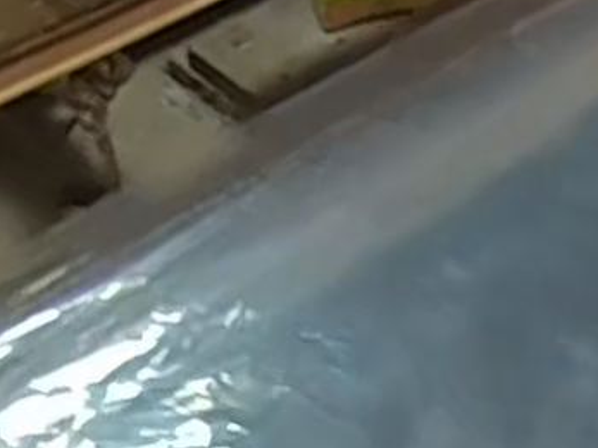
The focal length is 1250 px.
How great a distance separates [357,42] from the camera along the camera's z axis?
0.495m

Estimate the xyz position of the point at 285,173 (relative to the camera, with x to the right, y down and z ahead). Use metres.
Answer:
(-0.005, -0.018, 0.434)

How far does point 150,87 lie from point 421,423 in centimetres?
20.3

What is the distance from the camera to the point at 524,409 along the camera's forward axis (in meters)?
0.380

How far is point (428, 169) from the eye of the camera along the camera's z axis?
1.468 ft

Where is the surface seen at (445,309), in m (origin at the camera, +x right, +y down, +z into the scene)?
(0.048, 0.028, 0.407)

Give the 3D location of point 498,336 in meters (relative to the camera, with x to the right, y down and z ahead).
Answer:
(0.064, 0.036, 0.397)

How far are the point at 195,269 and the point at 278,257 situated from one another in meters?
0.027

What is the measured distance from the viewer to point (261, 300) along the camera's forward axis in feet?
1.308

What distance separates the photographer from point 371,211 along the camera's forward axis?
43.1cm

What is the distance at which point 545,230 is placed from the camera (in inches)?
16.81

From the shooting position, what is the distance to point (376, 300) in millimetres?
407

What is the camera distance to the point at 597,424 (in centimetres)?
37.2

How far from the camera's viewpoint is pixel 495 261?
1.375 feet
